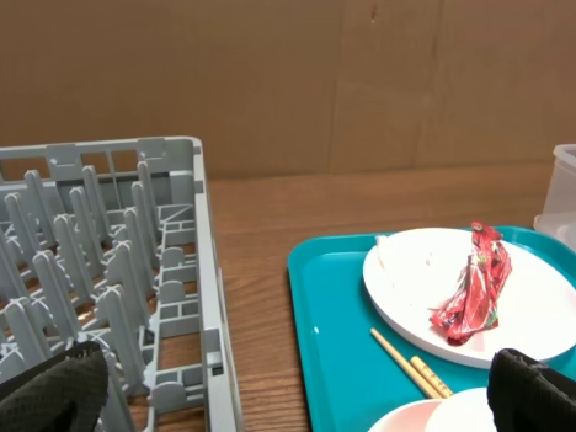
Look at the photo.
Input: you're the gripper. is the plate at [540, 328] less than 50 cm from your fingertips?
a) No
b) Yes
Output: b
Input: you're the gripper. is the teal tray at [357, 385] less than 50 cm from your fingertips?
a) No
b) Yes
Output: b
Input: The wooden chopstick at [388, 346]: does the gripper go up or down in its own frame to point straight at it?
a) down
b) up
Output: a
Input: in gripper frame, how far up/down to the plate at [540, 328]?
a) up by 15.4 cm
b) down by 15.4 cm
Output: b
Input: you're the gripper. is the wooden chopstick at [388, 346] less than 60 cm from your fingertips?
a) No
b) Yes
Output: b
